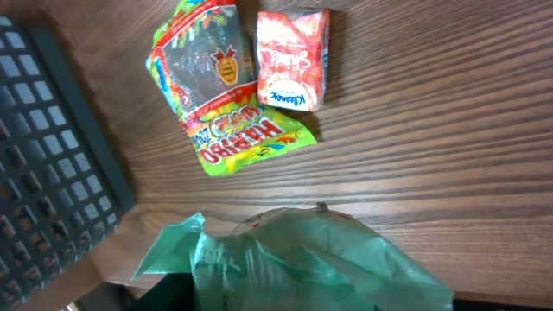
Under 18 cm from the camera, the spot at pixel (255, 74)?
no
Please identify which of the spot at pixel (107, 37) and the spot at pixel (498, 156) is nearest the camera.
It's the spot at pixel (498, 156).
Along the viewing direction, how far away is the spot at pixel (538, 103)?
I'd say 17.8 cm.
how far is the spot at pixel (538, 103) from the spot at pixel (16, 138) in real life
The distance is about 51.6 cm.
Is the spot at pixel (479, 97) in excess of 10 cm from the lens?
yes
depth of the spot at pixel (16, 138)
About 34.4 cm from the camera.
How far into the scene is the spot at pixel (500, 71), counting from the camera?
18.1 cm, roughly.
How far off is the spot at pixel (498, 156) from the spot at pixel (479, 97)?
approx 4.6 cm
